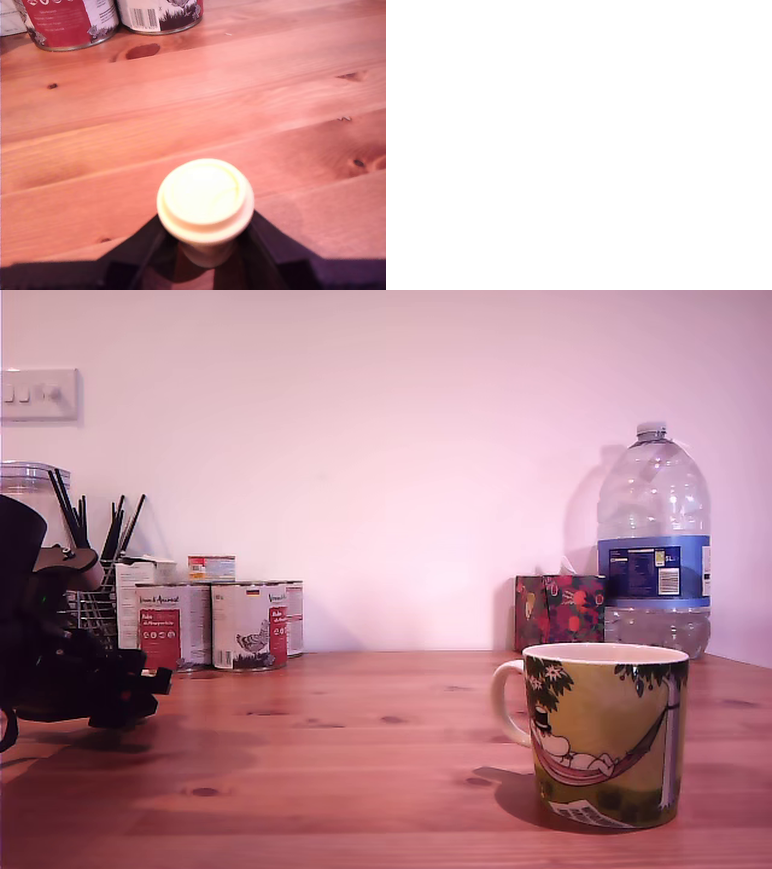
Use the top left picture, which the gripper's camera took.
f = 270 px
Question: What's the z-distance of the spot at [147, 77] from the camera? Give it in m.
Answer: Close to 0.239 m.

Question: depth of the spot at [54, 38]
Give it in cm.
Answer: Estimated at 28.3 cm.

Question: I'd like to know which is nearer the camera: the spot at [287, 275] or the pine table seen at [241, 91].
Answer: The spot at [287, 275], by the look of it.

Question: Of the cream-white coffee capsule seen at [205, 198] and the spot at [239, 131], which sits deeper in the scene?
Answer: The spot at [239, 131] lies farther out.

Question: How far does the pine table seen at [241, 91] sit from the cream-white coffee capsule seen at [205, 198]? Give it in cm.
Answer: I'd say 14.1 cm.

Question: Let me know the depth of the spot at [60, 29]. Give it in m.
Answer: Somewhere near 0.276 m.

